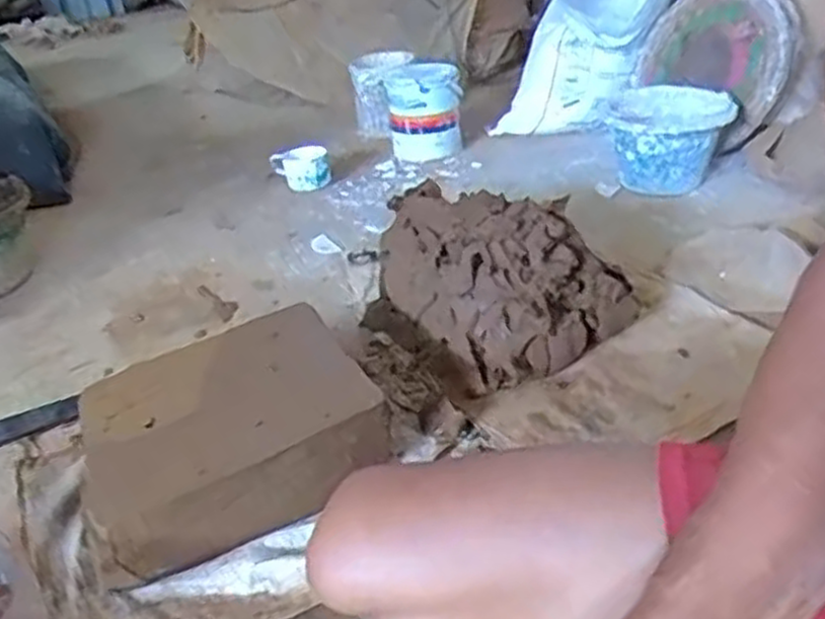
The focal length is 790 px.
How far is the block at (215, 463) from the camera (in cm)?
94.5
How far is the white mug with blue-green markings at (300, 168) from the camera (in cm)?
179.4
